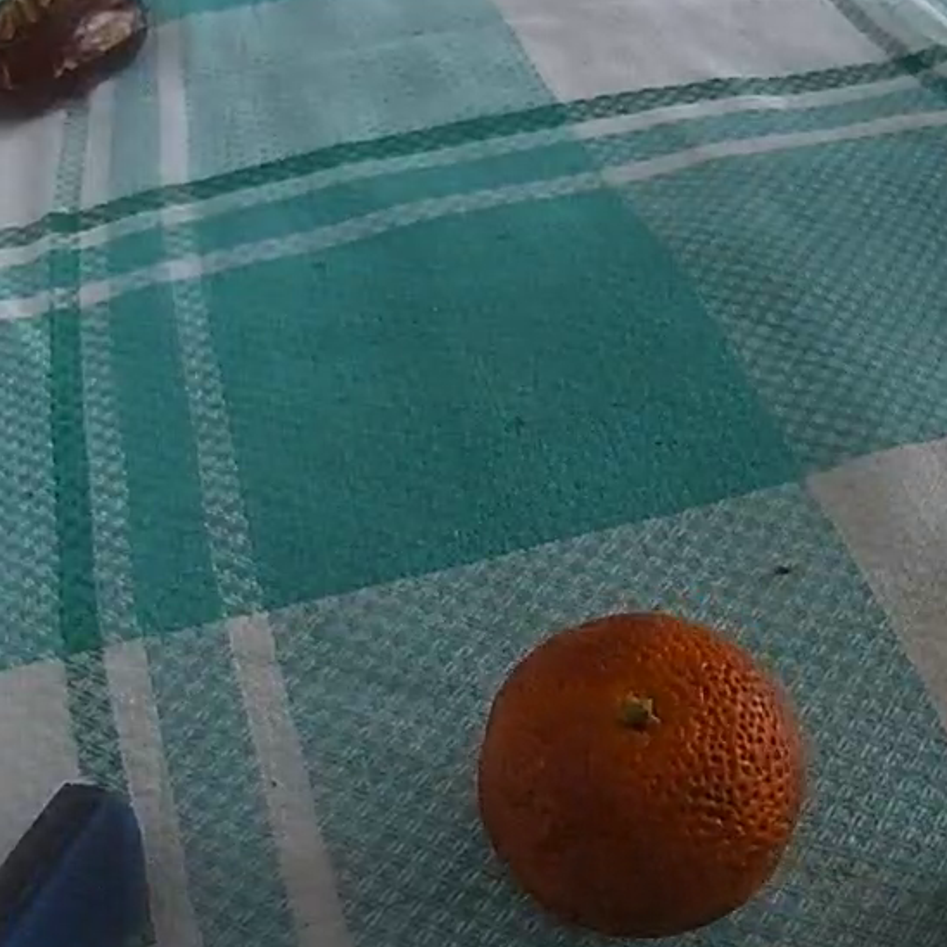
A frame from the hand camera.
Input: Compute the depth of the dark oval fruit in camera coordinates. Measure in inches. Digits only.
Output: 7.9
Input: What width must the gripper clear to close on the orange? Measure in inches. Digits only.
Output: 1.2
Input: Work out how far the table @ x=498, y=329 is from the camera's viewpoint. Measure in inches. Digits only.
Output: 6.4
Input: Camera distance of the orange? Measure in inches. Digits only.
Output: 3.7
